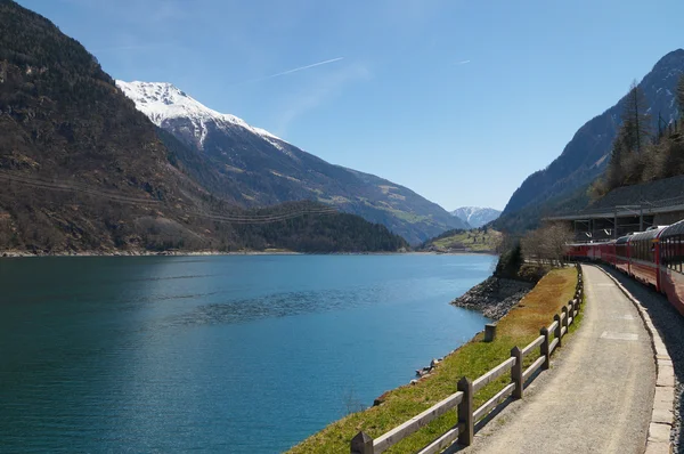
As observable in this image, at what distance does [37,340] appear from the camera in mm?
52625

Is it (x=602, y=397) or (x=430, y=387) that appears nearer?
(x=602, y=397)

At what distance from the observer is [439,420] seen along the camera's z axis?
16.7 m

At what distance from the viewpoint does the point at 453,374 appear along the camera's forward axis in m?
24.0

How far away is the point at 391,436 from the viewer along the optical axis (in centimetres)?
1005

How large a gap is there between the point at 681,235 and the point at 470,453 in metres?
26.0

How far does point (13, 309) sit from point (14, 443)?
183 ft

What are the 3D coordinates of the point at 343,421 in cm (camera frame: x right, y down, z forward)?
(7, 771, 1978)

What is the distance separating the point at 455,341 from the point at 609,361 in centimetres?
3372

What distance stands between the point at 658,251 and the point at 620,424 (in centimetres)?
2887

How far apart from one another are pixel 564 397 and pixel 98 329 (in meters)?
57.6

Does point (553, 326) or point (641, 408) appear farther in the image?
point (553, 326)

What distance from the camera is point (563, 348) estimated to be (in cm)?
2386

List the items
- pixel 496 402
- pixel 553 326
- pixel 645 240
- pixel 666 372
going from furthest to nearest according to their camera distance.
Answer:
1. pixel 645 240
2. pixel 553 326
3. pixel 666 372
4. pixel 496 402

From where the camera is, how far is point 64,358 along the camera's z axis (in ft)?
148

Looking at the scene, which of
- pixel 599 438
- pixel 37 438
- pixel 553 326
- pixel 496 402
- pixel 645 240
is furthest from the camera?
pixel 645 240

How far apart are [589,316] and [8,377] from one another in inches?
1687

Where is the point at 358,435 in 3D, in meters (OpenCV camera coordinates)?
(0.30, 3.81, 9.14)

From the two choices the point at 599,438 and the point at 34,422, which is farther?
the point at 34,422

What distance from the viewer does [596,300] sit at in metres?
40.2

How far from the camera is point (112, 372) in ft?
133

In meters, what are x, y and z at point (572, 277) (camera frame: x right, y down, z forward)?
(29.12, 6.40, 62.94)

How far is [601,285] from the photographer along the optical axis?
5134 centimetres
